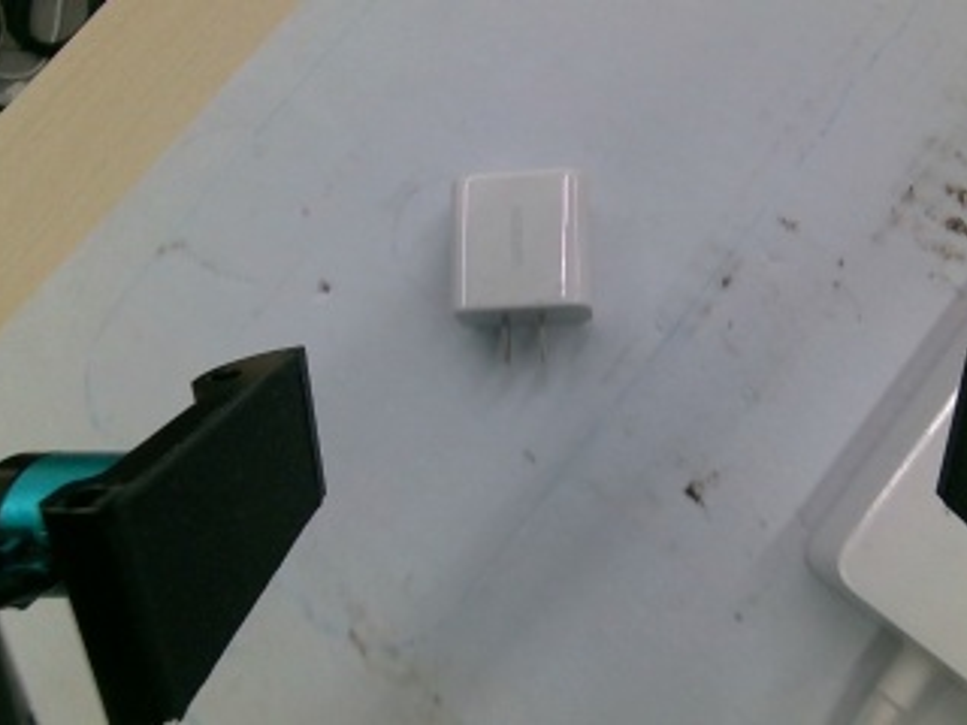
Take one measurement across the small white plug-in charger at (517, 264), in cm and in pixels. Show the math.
Actual size ≈ 4.3 cm
Endpoints: (454, 269), (584, 259)
Size in the image = √((584 - 454)² + (269 - 259)²) = 130 px
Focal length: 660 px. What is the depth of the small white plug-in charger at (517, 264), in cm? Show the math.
Distance = focal length × actual size / size in the image = 660 × 4.3 / 130 = 21.8 cm
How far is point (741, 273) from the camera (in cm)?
23.8
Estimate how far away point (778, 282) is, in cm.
23.6
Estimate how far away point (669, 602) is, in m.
0.220
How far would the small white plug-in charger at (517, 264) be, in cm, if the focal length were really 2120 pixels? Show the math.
Distance = focal length × actual size / size in the image = 2120 × 4.3 / 130 = 70.1 cm
